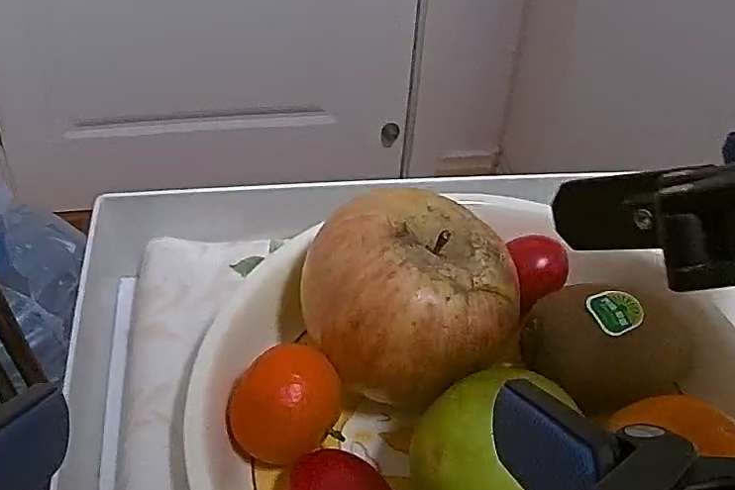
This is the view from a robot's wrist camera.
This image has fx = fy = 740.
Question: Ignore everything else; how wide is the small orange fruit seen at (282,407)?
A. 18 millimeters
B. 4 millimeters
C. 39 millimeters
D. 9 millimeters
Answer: C.

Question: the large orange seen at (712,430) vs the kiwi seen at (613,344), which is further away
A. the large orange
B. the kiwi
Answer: B.

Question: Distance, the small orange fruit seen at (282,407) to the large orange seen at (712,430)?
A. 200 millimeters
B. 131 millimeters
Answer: B.

